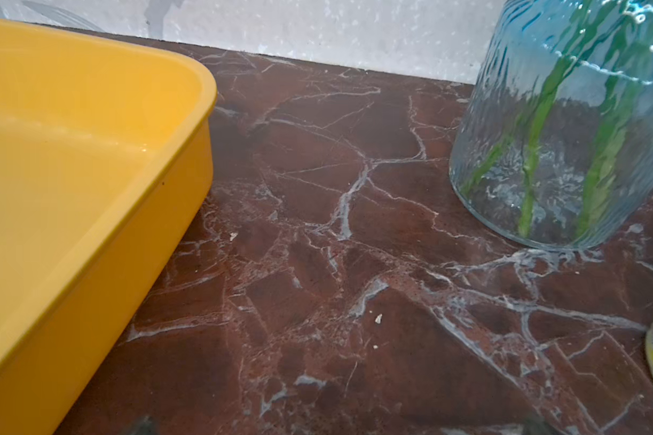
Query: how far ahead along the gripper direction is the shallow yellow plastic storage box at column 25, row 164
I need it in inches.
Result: Looks like 7.0 in.
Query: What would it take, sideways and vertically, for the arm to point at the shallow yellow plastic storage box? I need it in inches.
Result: Adjust 8.6 in left and 0.5 in up.
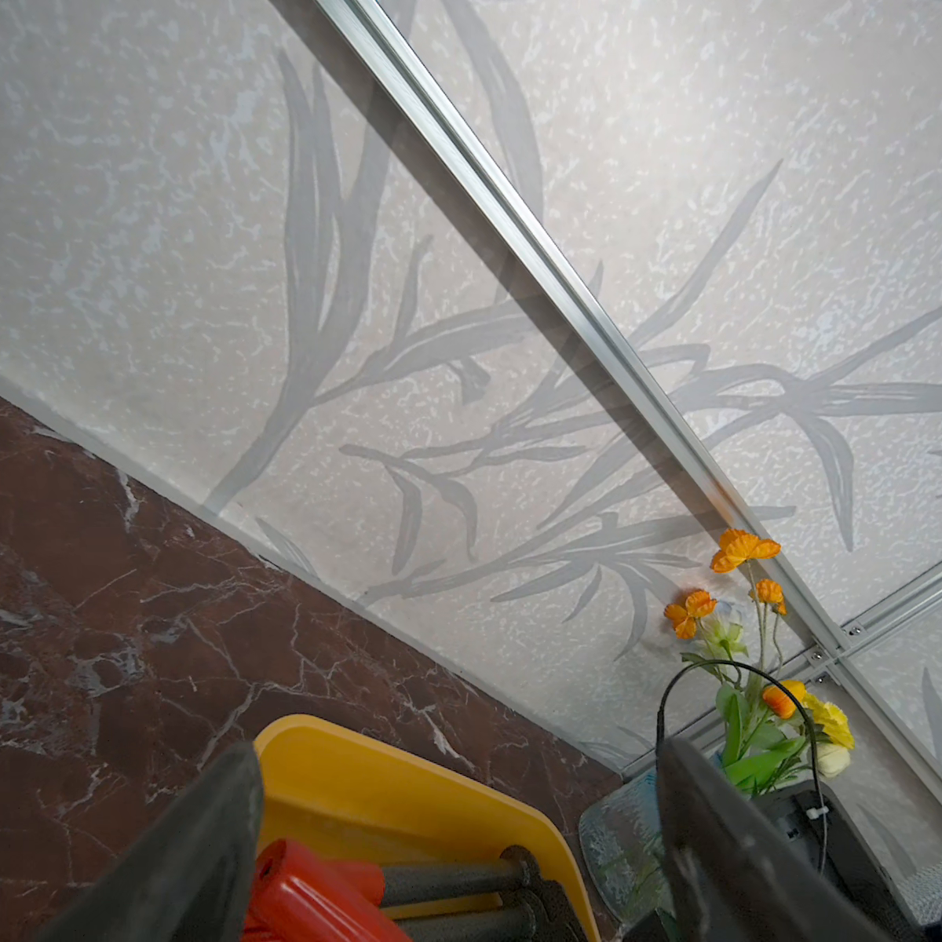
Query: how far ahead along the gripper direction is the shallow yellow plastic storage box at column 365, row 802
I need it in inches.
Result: Looks like 7.7 in.
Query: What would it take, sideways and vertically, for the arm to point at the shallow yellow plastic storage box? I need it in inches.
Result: Adjust 2.9 in left and 12.5 in down.
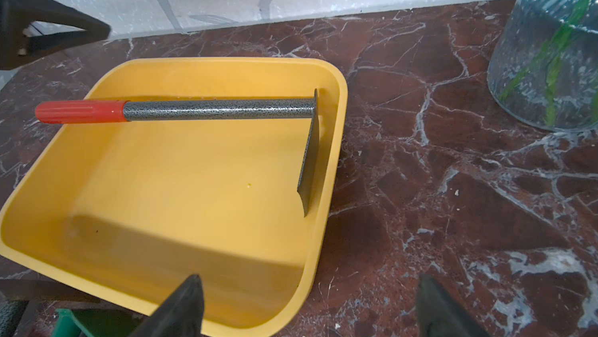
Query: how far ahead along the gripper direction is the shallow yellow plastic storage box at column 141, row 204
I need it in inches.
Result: Looks like 7.9 in.
